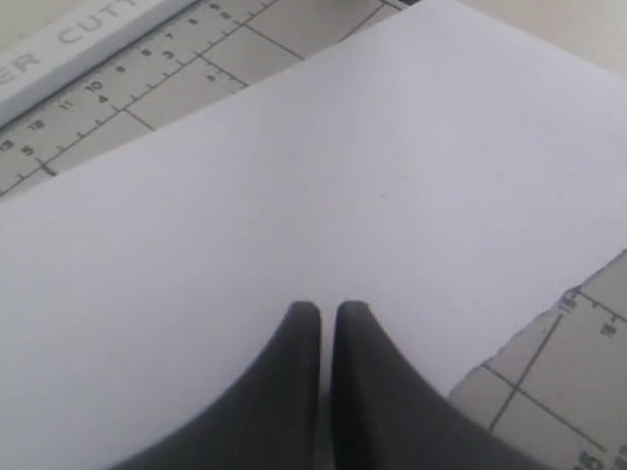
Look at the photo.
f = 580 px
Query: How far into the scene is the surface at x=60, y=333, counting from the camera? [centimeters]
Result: The surface at x=60, y=333 sits about 13.7 cm away.
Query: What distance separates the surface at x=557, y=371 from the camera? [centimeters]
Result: Roughly 13.0 cm.
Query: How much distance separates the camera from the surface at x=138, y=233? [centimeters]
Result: 15.1 cm from the camera.
